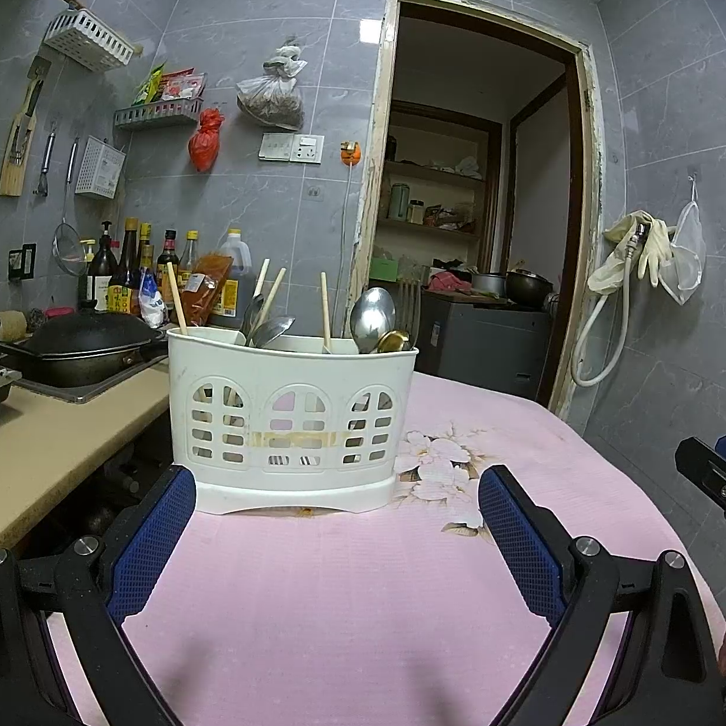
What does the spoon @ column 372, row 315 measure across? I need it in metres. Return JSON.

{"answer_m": 0.050}

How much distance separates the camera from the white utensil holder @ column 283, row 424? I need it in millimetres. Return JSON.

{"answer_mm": 239}

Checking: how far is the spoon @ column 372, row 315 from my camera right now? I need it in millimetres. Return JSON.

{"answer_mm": 304}

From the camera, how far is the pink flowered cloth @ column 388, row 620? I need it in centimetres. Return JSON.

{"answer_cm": 16.6}

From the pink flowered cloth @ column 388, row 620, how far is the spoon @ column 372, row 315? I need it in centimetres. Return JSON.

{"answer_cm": 23.3}

